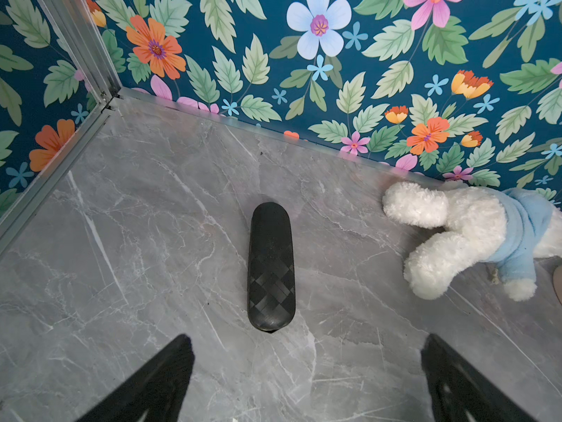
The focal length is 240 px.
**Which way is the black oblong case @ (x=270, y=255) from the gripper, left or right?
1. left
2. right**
1.

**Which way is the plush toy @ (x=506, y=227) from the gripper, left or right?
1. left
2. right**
2.

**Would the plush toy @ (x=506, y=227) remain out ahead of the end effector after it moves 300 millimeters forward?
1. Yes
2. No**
2.

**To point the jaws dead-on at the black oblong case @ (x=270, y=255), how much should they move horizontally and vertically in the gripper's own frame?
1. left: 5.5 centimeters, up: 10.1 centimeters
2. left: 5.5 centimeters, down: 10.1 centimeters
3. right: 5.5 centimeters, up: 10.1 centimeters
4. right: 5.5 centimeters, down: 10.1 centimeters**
2.

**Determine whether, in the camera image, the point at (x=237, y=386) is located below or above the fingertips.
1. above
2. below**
2.

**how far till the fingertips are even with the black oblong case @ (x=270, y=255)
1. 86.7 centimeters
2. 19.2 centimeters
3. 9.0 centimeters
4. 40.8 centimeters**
2.

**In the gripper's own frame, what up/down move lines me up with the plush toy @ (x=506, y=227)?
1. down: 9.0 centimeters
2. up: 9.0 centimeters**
1.

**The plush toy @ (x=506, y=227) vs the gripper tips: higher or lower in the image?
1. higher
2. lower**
1.

